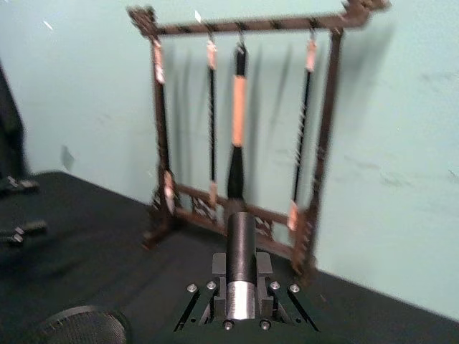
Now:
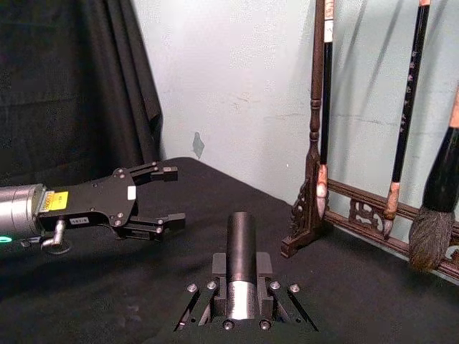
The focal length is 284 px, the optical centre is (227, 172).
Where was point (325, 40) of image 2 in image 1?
[158, 80]
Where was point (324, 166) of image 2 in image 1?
[168, 173]
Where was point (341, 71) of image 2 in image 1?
[180, 100]
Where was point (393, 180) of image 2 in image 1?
[211, 181]
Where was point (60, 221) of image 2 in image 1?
out of view
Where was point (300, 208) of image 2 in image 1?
[156, 208]
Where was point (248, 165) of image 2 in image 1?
[117, 176]
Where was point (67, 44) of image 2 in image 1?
out of view
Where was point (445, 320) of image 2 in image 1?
hidden
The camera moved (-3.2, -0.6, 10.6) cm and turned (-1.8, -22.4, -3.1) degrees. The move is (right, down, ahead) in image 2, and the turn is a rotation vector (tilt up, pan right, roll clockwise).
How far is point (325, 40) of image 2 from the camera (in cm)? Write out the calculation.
In image 1: (158, 80)
Lens distortion: small
Corrected for the turn = (158, 80) rotated by (1.8, 22.4, 3.1) degrees = (276, 71)
Disparity in x = 276 - 325 = -49 px
Pixels from centre = 276 - 227 = 49 px
Depth = (focal length · move right - pixels from centre · move ahead) / disparity = (284 · (-3.2) - 49 · 10.6) / (-49) = (-908.8 - 519.4) / (-49) = -1428.2 / (-49) = 29.1 cm
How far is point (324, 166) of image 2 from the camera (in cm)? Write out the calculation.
In image 1: (168, 173)
Lens distortion: small
Corrected for the turn = (168, 173) rotated by (1.8, 22.4, 3.1) degrees = (281, 164)
Disparity in x = 281 - 324 = -43 px
Pixels from centre = 281 - 227 = 54 px
Depth = (focal length · move right - pixels from centre · move ahead) / disparity = (284 · (-3.2) - 54 · 10.6) / (-43) = (-908.8 - 572.4) / (-43) = -1481.2 / (-43) = 34.4 cm
